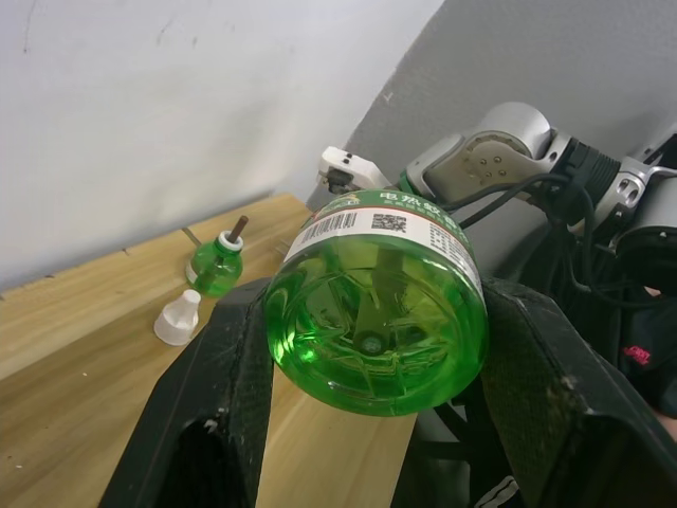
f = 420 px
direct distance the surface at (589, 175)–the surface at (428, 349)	26.0 cm
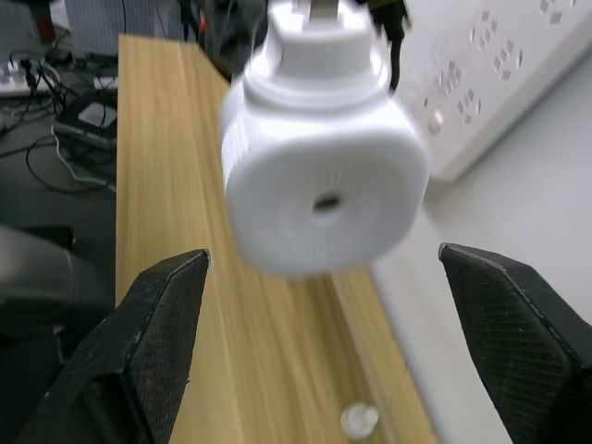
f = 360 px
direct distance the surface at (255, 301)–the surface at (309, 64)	34.1 cm
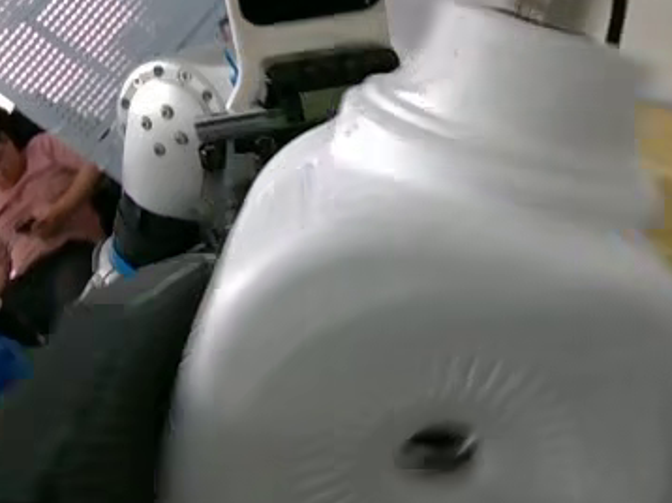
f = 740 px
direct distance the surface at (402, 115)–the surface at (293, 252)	2.0 cm
